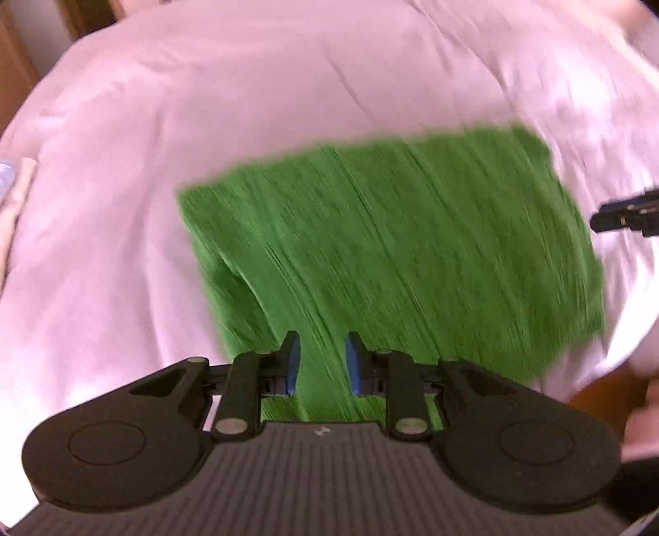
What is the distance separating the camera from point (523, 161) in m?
0.28

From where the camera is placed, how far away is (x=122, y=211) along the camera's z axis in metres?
0.29

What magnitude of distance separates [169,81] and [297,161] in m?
0.35

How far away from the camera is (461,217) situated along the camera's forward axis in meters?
0.24

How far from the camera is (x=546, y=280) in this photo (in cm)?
21.8

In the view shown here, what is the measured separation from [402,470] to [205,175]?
1.068 ft

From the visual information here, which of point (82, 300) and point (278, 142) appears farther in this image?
point (278, 142)

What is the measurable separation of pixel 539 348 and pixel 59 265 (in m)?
0.49

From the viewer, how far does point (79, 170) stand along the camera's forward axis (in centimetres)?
33.0

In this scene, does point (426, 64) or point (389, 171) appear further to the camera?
point (426, 64)

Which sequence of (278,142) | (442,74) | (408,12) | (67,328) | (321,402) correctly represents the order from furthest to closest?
(408,12) > (442,74) > (278,142) > (67,328) > (321,402)

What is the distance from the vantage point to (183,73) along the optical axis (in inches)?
16.47

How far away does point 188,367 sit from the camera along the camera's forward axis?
0.09m

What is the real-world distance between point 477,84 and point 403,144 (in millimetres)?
307

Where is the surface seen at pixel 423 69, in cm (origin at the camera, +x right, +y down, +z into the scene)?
(17.1, -33.3, 42.7)

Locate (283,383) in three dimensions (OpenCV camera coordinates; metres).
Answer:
(-0.013, 0.040, 0.099)

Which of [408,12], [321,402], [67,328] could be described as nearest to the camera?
[321,402]

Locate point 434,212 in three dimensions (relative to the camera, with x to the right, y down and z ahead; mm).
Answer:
(93, -44, 243)

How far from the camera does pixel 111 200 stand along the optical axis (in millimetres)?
304

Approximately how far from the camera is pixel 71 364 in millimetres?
202

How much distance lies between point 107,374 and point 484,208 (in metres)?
0.36

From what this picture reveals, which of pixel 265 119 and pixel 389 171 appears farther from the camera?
pixel 265 119

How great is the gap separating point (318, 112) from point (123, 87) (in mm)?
371
